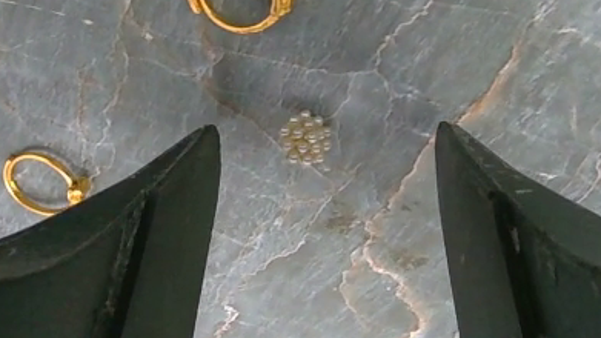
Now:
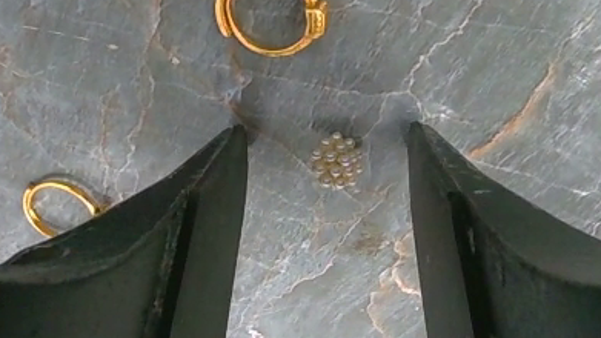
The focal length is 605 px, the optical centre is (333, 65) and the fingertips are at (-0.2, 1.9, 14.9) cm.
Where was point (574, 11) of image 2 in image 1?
out of view
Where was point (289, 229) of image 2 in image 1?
[262, 206]
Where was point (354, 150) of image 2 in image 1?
[322, 127]
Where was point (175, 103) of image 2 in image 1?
[149, 79]
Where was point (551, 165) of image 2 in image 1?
[517, 147]
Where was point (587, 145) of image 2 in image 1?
[553, 128]
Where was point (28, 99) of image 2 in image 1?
[7, 72]
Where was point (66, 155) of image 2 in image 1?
[45, 128]
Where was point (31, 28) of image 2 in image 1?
[9, 2]
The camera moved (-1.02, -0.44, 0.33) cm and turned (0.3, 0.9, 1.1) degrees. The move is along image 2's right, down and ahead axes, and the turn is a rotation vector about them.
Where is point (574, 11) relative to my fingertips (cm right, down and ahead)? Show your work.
Match in image 1: out of view, so can't triangulate
Estimated depth ≈ 13.5 cm
Right of the camera = (x − centre x) × depth ÷ focal length = (574 − 333) × 13.5 ÷ 605 = 5.4 cm
Down from the camera = (y − centre y) × depth ÷ focal length = (11 − 65) × 13.5 ÷ 605 = -1.2 cm
From the fingertips = (right, down, depth) − fingertips = (5.4, -1.2, 13.5) − (-0.2, 1.9, 14.9) = (5.6, -3.1, -1.4) cm
Is that point where the fingertips would close? no
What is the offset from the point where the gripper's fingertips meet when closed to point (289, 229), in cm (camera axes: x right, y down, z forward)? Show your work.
Match in image 1: (262, 206)
Lens distortion: small
Corrected for the turn = (262, 206) rotated by (-0.3, -0.9, -1.1) degrees = (255, 211)
Shift in x = 255 − 289 = -34 px
Pixels from centre = 255 − 333 = -78 px
Depth = (focal length × move right − pixels from centre × move ahead) ÷ shift = (605 × (-1.02) − (-78) × 0.33) ÷ (-34) = (-617.1 − (-25.74)) ÷ (-34) = -591.36 ÷ (-34) = 17.4 cm
Right of the camera = (x − centre x) × depth ÷ focal length = (289 − 333) × 17.4 ÷ 605 = -1.3 cm
Down from the camera = (y − centre y) × depth ÷ focal length = (229 − 65) × 17.4 ÷ 605 = 4.7 cm
From the fingertips = (right, down, depth) − fingertips = (-1.3, 4.7, 17.4) − (-0.2, 1.9, 14.9) = (-1.1, 2.8, 2.5) cm
Is that point where the fingertips would close? no
